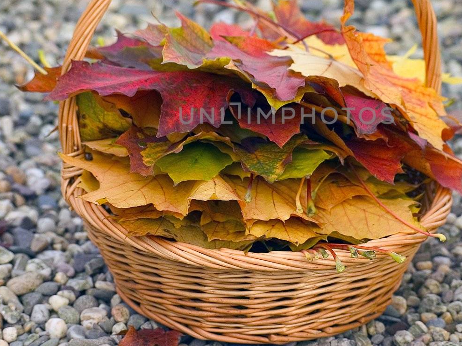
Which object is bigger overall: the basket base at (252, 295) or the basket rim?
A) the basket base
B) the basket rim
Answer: B)
